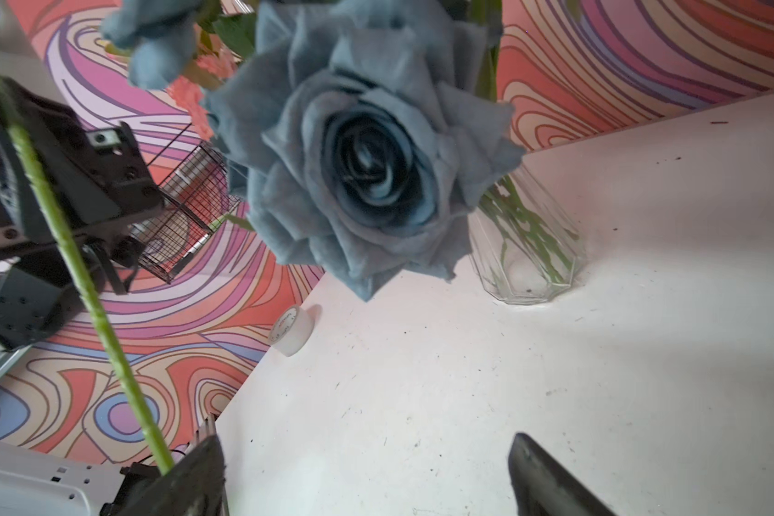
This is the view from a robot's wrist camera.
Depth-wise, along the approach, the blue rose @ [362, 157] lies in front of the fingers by 3.2 centimeters.
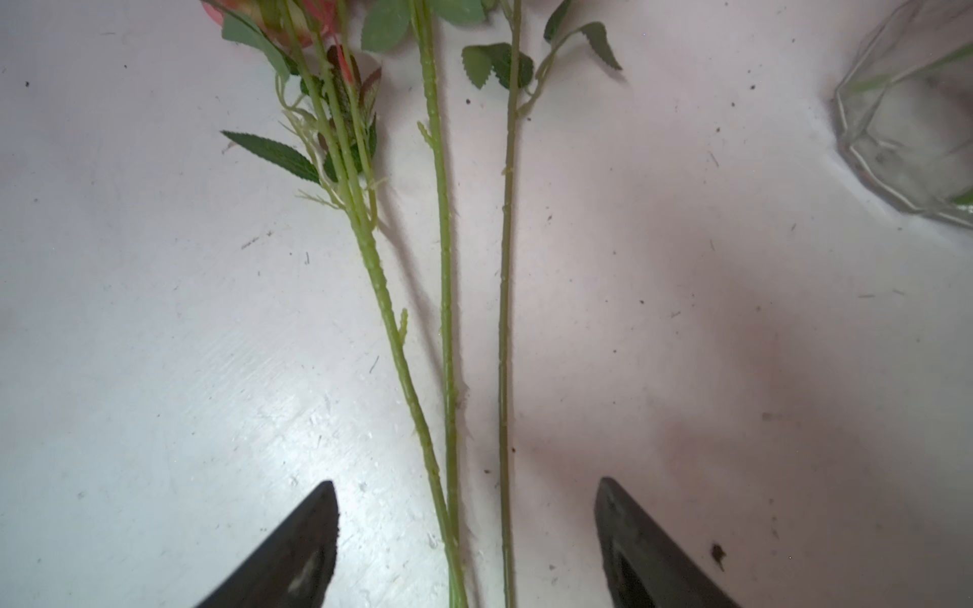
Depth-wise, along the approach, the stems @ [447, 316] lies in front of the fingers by 8.3 centimeters.
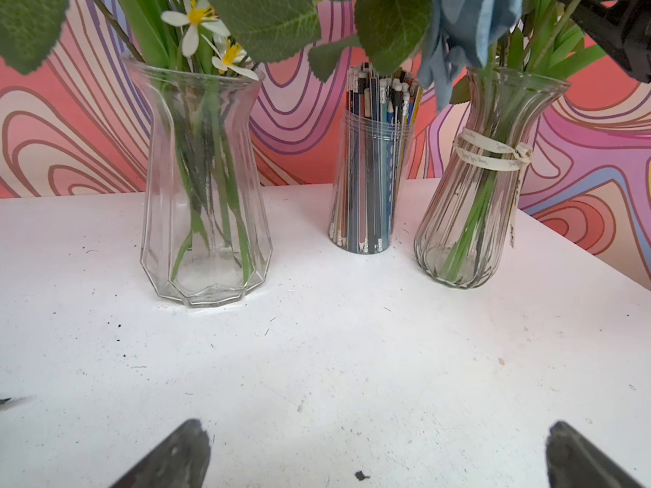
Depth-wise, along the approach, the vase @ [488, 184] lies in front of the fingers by 27.2 centimeters.
